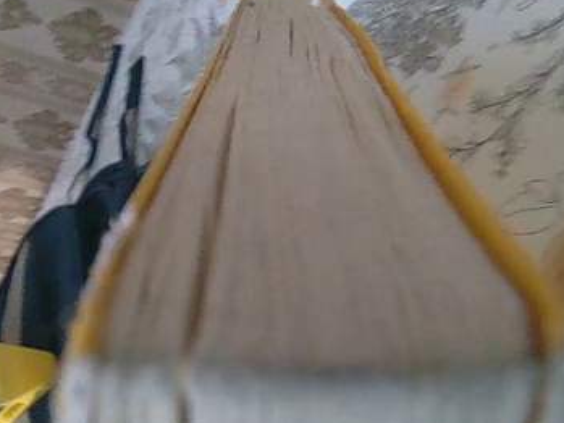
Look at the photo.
Give the depth of the spot at pixel (496, 84) relative to the camera. (Unit: inches) Round it.

9

If I drew a straight line from the spot at pixel (349, 357) to the spot at pixel (526, 67), how long would it be? (Unit: inches) Round it.

8

Tell me if the spot at pixel (349, 357) is farther away than the spot at pixel (152, 121). Yes or no?

No.

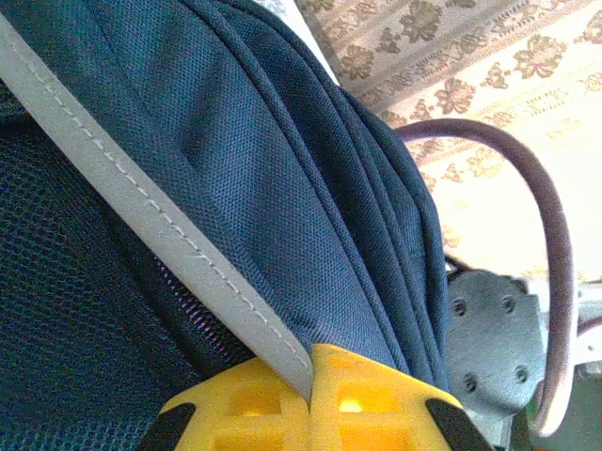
Give the depth of the spot at pixel (474, 93) relative to the camera. (Unit: inches) Round it.

25

If I drew a straight line from the spot at pixel (474, 93) to the spot at pixel (464, 85), how long would it be? (Unit: inches) Round it.

1

Tell me if the spot at pixel (224, 404) is farther away than the spot at pixel (481, 245). Yes or no?

No.

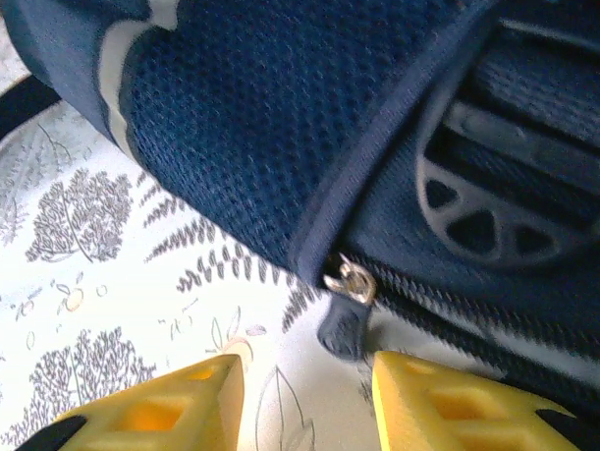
Give the depth of the spot at pixel (106, 76) relative to the camera. (Unit: inches) Round it.

4

If I drew a straight line from the spot at pixel (442, 102) to the spot at pixel (106, 76), how long would it be? (Unit: inches) Round it.

4

Tell me if the spot at pixel (442, 102) is farther away than the spot at pixel (279, 51). Yes or no?

No.

